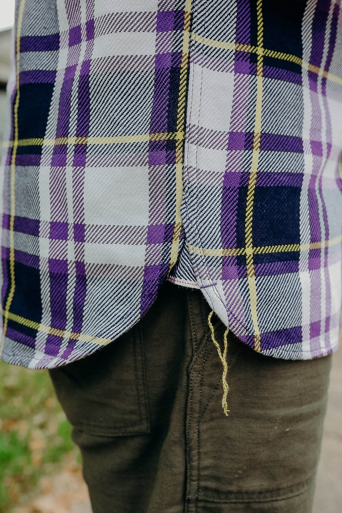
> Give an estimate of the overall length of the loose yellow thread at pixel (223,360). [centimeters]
9.5
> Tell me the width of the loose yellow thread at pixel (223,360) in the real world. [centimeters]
0.4
